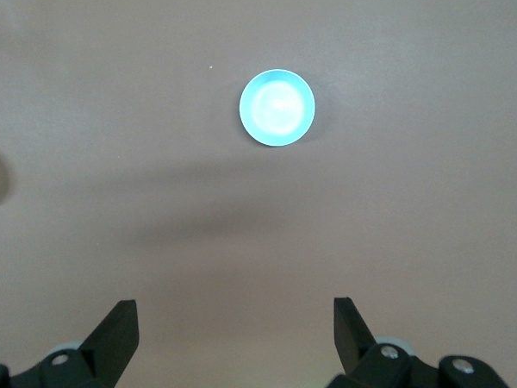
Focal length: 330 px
How far do I need to slide sideways to line up with the blue bowl at 277,109 (millimeters)? Use signs: + is right.
=> +47
Is it an upward or downward move in the gripper's image to point at the blue bowl at 277,109?
=> up
Question for the scene: gripper goes 1000 millimeters ahead in its facing direction — is the blue bowl at 277,109 still beyond it?
=> No.
